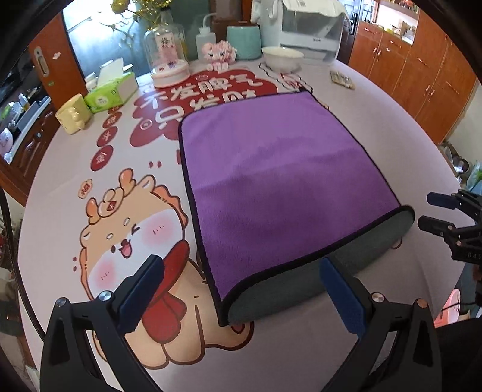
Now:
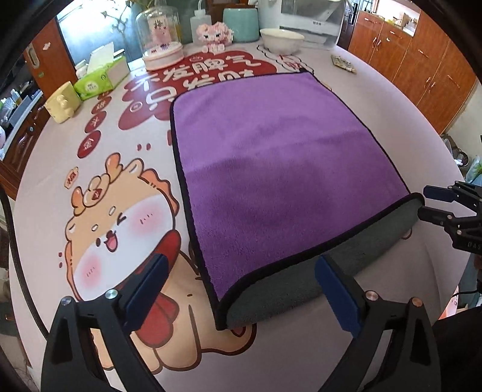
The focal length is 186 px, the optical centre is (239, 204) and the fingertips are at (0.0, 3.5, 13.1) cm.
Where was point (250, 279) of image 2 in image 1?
[249, 283]
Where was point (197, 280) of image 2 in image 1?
[203, 284]
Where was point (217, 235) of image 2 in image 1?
[221, 244]
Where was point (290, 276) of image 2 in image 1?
[284, 280]
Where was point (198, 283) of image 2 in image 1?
[204, 286]
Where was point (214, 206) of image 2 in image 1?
[219, 220]
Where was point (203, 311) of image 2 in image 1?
[208, 311]
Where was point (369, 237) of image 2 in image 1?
[358, 246]
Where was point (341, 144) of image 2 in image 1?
[335, 162]
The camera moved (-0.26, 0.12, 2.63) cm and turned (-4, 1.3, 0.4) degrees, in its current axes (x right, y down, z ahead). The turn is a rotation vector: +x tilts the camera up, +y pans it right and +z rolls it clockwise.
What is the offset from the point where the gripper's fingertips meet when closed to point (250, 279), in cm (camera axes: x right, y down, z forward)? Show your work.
Match in image 1: (249, 283)
Lens distortion: too large to triangulate
Depth by eye ~ 13.1 cm
Right of the camera ~ 0.8 cm
Down from the camera ~ 5.7 cm
Offset = (right, down, depth) - fingertips = (0.8, 5.7, 13.1) - (0.0, 3.5, 13.1) = (0.8, 2.2, 0.0) cm
Between the fingers? no
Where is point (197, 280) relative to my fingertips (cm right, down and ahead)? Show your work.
Match in image 1: (203, 284)
Lens distortion: too large to triangulate
Depth by eye ~ 15.2 cm
Right of the camera ~ -3.8 cm
Down from the camera ~ 6.8 cm
Offset = (right, down, depth) - fingertips = (-3.8, 6.8, 15.2) - (0.0, 3.5, 13.1) = (-3.8, 3.3, 2.1) cm
Between the fingers? no
